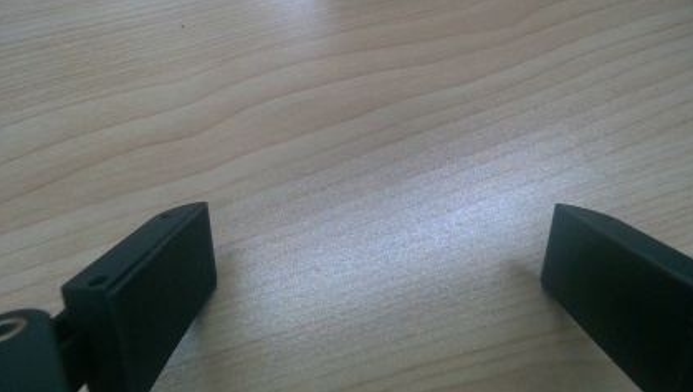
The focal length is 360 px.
sensor-to-pixel 114,152 distance - 0.118 m
pixel 616,305 range from camera - 0.068 m
pixel 15,296/pixel 58,133 farther from lens - pixel 58,133
3D distance between pixel 275,263 and pixel 58,133 - 0.091 m
